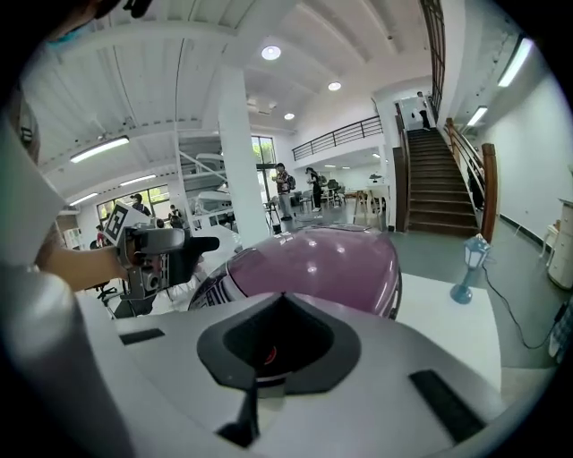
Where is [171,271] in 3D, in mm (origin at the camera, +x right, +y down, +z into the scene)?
(-212, 83, 200)

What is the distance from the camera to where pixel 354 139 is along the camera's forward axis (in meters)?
5.149

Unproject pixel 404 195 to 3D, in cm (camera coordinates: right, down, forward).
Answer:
(178.3, -47.7, 163.5)

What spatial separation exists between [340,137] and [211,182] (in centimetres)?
651.8

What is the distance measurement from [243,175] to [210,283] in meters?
1.233

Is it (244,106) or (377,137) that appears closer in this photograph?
(244,106)

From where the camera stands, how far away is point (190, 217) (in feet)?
3.748

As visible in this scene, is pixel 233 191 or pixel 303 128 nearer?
pixel 233 191

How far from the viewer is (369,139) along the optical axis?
4.665m

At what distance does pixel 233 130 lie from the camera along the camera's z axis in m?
1.094

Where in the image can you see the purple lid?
(313, 265)

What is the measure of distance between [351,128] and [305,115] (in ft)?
9.522

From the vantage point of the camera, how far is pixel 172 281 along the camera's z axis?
19.9cm

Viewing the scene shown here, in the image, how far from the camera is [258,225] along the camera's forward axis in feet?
4.494

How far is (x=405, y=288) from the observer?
13.25 inches

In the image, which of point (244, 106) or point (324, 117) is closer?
point (244, 106)

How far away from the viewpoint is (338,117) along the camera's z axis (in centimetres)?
526.0

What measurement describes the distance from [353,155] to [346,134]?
3.358ft
